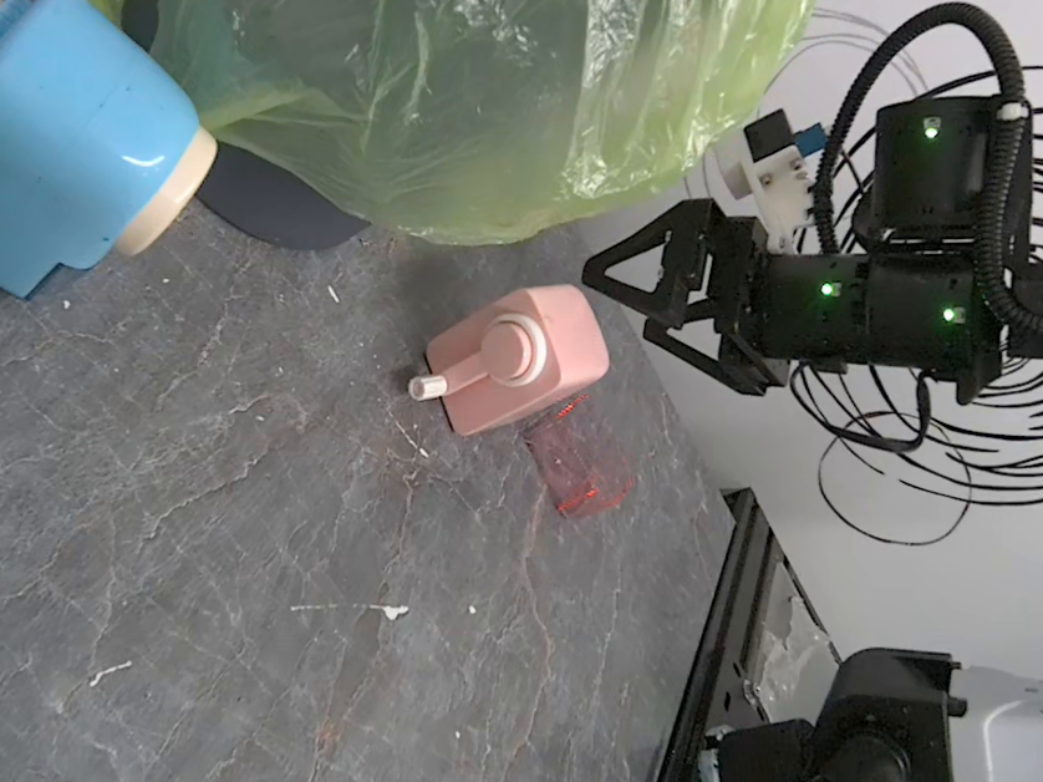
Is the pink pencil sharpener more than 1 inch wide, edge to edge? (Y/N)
Y

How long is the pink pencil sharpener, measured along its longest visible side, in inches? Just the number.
3.8

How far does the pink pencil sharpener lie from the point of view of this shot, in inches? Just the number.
16.5

